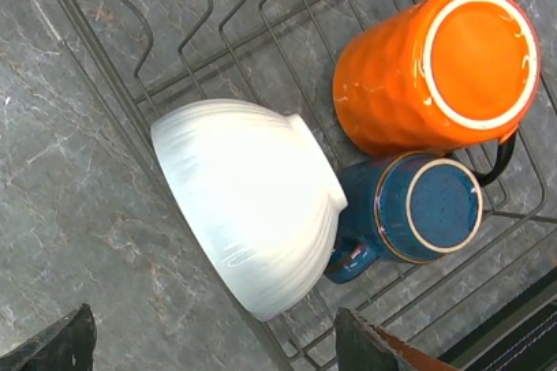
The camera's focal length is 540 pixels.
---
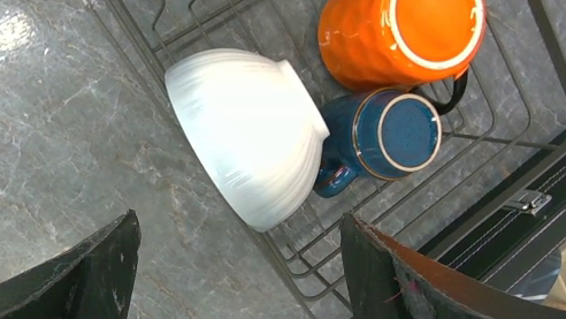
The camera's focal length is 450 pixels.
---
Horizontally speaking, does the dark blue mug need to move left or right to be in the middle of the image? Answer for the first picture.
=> Left.
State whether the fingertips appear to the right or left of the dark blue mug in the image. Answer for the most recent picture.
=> Left.
